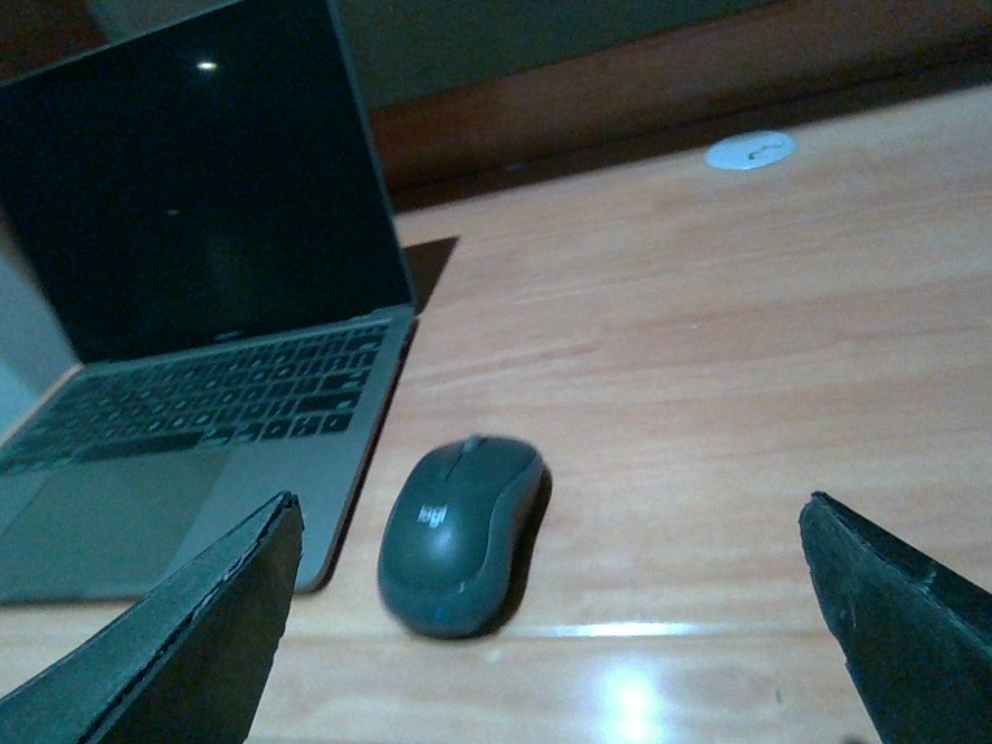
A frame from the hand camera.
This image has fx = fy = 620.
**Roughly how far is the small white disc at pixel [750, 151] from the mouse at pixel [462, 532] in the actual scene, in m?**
It's about 0.400 meters.

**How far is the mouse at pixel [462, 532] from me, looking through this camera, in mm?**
225 millimeters, roughly.

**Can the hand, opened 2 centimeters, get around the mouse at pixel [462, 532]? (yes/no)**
No.

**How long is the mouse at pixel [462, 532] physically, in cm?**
I'd put the mouse at pixel [462, 532] at 8.4 centimeters.

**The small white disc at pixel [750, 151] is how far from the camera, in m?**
Its depth is about 0.475 meters.

